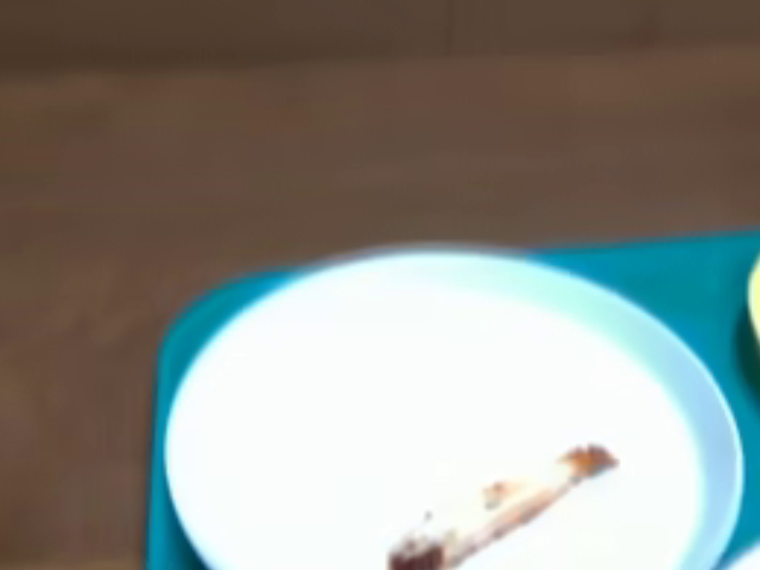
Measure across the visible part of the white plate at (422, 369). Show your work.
Physical span ≈ 18.2 cm
Edge pixels: (168, 463), (741, 463)
Apparent span = 741 − 168 = 573 px
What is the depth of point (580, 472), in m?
0.318
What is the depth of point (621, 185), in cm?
49.1
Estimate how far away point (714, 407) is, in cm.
32.5
